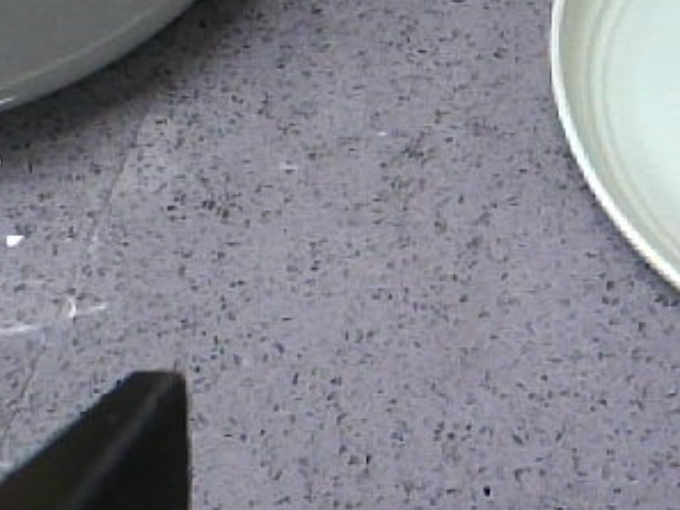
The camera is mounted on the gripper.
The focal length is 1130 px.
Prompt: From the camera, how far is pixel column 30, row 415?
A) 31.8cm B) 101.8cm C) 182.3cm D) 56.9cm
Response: A)

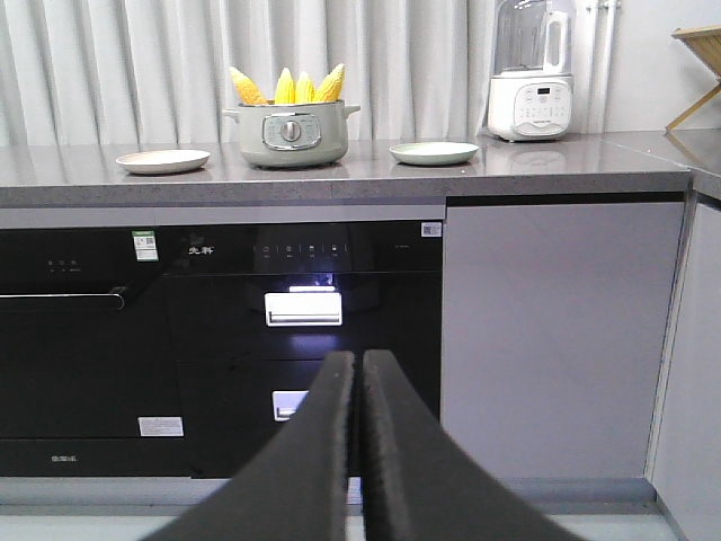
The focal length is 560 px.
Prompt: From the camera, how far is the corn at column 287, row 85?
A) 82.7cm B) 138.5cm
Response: B)

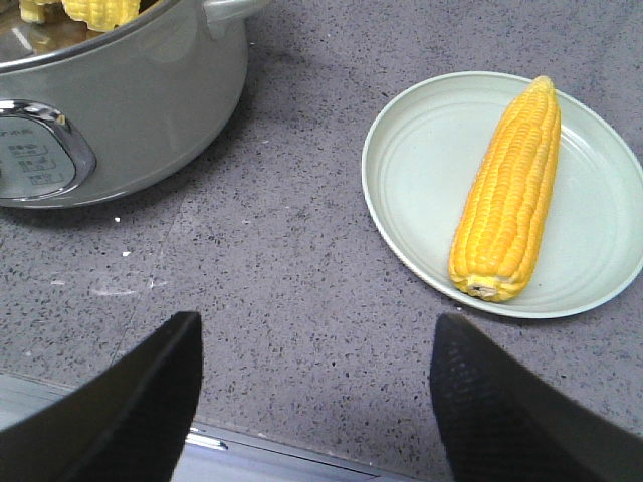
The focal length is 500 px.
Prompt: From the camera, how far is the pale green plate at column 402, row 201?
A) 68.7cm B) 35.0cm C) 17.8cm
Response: B)

